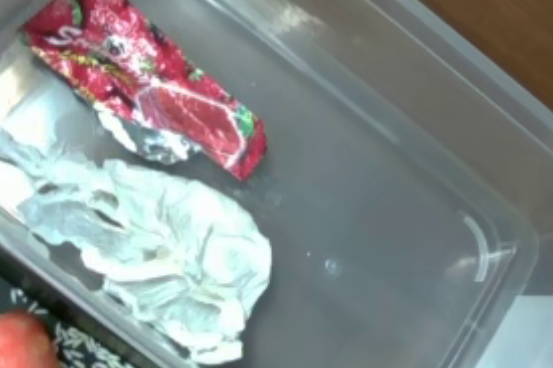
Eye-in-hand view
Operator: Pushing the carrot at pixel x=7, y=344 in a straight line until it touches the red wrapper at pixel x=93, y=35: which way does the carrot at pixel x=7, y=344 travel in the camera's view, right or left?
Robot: right
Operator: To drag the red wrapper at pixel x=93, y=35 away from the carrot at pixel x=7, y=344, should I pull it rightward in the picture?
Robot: yes
